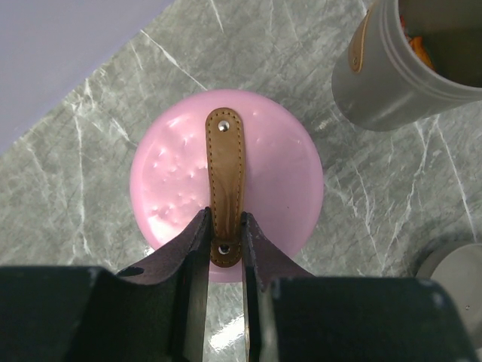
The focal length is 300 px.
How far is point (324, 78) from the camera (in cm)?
32.3
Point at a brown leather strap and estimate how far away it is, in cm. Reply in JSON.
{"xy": [224, 136], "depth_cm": 15.0}
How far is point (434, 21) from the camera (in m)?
0.246
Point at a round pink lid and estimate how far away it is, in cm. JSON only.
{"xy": [169, 181], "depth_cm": 15.4}
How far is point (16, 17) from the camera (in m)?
0.346
